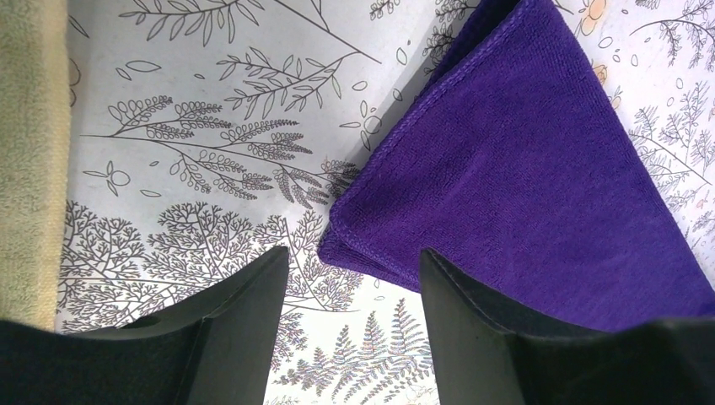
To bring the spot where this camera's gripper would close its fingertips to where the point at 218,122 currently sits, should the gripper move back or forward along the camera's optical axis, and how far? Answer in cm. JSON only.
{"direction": "back", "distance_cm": 1.9}

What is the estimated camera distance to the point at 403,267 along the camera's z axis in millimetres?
195

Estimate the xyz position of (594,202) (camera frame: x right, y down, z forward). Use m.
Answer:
(0.158, -0.003, 0.242)

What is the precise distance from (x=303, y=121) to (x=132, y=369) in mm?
108

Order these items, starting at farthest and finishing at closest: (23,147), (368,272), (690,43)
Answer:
(690,43), (368,272), (23,147)

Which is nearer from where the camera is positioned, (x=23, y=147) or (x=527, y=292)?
(x=23, y=147)

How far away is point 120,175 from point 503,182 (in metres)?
0.18

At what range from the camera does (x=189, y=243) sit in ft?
0.48

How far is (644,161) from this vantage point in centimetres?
25.6

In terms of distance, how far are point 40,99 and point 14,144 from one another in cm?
1.5

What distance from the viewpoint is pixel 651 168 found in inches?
10.39

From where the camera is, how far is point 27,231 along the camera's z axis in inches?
4.58

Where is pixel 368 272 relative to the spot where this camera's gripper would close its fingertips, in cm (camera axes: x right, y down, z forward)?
(0.8, 1.5, 4.3)

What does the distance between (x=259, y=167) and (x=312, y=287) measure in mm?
72

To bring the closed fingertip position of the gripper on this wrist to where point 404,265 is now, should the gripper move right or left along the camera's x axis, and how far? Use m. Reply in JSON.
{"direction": "right", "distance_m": 0.027}

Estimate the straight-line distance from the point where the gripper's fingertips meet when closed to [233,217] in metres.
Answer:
0.05

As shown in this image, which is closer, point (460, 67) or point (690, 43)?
point (460, 67)

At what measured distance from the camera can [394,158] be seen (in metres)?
0.16

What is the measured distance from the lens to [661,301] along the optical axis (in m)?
0.39

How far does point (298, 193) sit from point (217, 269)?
0.05 meters

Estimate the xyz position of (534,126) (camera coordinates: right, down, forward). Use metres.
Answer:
(0.090, -0.041, 0.187)

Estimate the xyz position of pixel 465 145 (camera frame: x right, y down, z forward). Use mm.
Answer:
(52, -29, 176)

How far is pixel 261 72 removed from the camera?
0.13m

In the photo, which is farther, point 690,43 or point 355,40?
point 690,43

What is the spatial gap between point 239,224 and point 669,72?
26.5 cm

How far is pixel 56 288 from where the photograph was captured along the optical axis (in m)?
0.13

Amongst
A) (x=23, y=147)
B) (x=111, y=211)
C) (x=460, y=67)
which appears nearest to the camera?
(x=23, y=147)
